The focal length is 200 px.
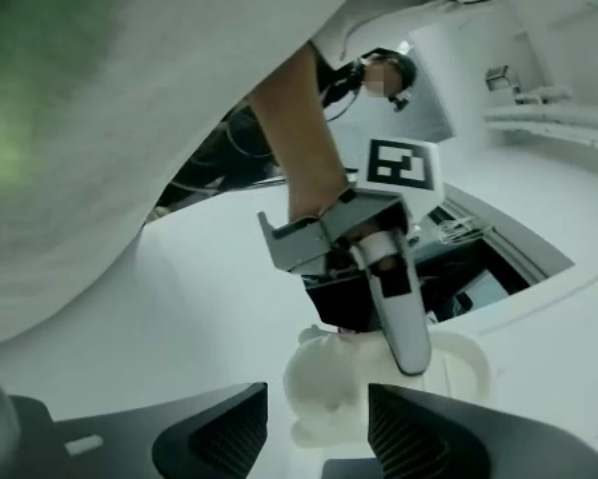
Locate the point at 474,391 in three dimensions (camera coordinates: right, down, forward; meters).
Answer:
(0.120, 0.098, 0.082)

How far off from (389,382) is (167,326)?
299 mm

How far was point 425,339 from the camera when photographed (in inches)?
4.27

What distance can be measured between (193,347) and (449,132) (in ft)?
9.427

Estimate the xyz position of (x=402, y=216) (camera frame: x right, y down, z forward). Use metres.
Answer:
(0.069, -0.017, 0.127)

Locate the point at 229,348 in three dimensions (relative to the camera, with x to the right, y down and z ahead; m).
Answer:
(-0.127, 0.189, 0.317)

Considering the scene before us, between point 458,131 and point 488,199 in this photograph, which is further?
point 458,131

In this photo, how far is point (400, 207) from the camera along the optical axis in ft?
0.415

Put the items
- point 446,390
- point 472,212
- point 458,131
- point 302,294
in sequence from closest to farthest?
point 446,390, point 302,294, point 472,212, point 458,131

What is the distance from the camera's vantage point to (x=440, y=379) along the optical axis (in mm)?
98

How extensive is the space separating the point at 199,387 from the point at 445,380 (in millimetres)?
315

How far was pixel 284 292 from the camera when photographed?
1.763ft

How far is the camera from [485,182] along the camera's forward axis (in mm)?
1239

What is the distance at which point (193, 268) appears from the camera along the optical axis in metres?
0.345

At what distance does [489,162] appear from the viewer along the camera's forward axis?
149.6 centimetres

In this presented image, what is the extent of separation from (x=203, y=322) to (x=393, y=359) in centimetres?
30.2

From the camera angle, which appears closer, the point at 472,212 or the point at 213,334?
the point at 213,334

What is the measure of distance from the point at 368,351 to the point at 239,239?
1.378 ft

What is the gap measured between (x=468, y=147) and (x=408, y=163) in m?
2.774

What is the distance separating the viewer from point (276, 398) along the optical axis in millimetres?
331

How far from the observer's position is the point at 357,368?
0.373 feet

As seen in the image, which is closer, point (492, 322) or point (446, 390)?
point (446, 390)

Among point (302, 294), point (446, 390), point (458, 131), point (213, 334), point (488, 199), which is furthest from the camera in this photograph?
point (458, 131)
